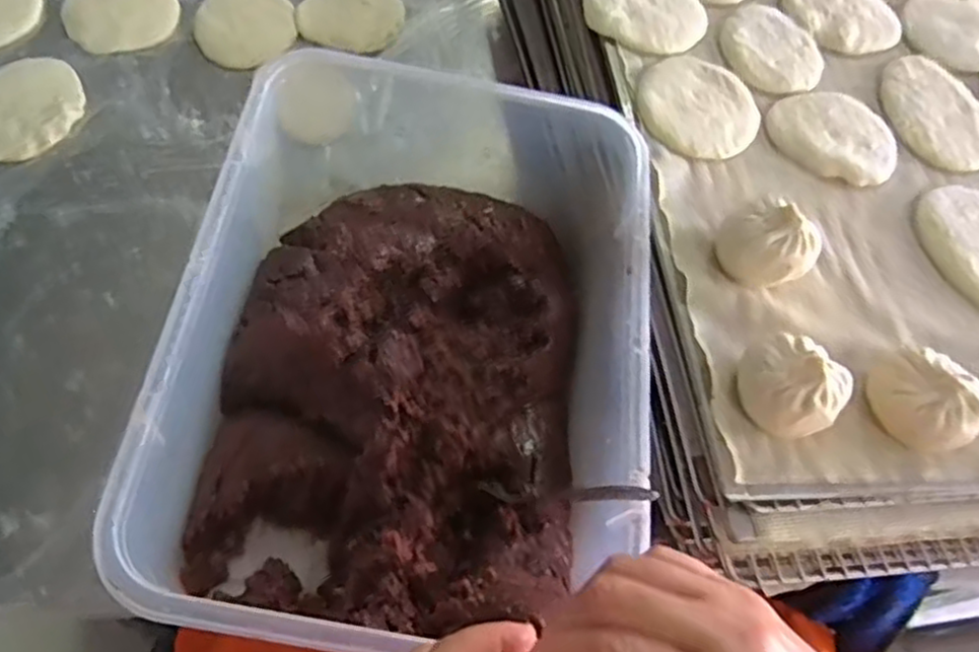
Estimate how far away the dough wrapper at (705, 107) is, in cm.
54.2
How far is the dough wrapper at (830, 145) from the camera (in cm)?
54.9
